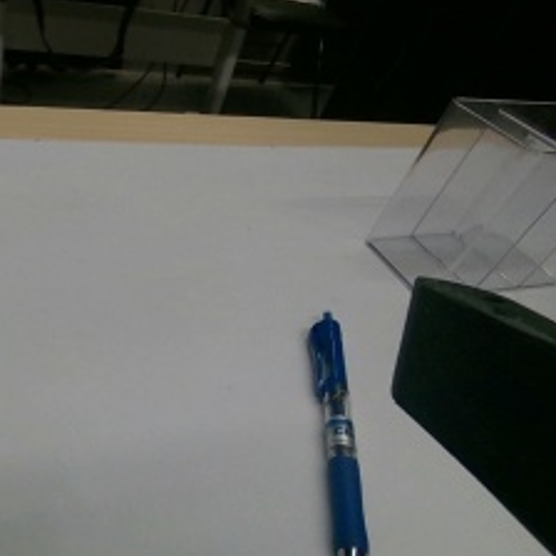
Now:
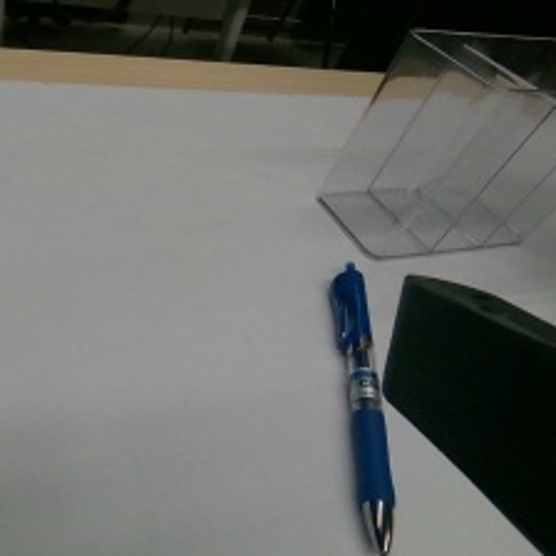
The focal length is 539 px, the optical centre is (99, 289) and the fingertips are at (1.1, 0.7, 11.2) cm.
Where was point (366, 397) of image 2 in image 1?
[341, 445]
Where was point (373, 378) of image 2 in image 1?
[348, 425]
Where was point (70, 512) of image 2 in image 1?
out of view
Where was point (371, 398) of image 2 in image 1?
[345, 445]
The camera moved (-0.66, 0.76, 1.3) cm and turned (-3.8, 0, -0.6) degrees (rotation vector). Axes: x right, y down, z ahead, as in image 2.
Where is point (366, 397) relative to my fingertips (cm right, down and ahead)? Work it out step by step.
In image 1: (341, 445)
Lens distortion: small
Corrected for the turn = (341, 445) rotated by (3.8, 0, 0.6) degrees = (335, 409)
Shift in x = 335 − 366 = -31 px
Pixels from centre = 335 − 99 = 236 px
Depth = (focal length × move right − pixels from centre × move ahead) ÷ shift = (539 × (-0.66) − 236 × 1.3) ÷ (-31) = (-355.74 − 306.8) ÷ (-31) = -662.54 ÷ (-31) = 21.4 cm
Right of the camera = (x − centre x) × depth ÷ focal length = (366 − 99) × 21.4 ÷ 539 = 10.6 cm
Down from the camera = (y − centre y) × depth ÷ focal length = (397 − 289) × 21.4 ÷ 539 = 4.3 cm
From the fingertips = (right, down, depth) − fingertips = (10.6, 4.3, 21.4) − (1.1, 0.7, 11.2) = (9.5, 3.6, 10.2) cm
Between the fingers? no
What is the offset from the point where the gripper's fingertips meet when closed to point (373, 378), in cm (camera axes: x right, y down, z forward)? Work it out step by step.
In image 1: (348, 425)
Lens distortion: small
Corrected for the turn = (348, 425) rotated by (3.8, 0, 0.6) degrees = (343, 390)
Shift in x = 343 − 373 = -30 px
Pixels from centre = 343 − 99 = 244 px
Depth = (focal length × move right − pixels from centre × move ahead) ÷ shift = (539 × (-0.66) − 244 × 1.3) ÷ (-30) = (-355.74 − 317.2) ÷ (-30) = -672.94 ÷ (-30) = 22.4 cm
Right of the camera = (x − centre x) × depth ÷ focal length = (373 − 99) × 22.4 ÷ 539 = 11.4 cm
Down from the camera = (y − centre y) × depth ÷ focal length = (378 − 289) × 22.4 ÷ 539 = 3.7 cm
From the fingertips = (right, down, depth) − fingertips = (11.4, 3.7, 22.4) − (1.1, 0.7, 11.2) = (10.3, 3.0, 11.2) cm
Between the fingers? no
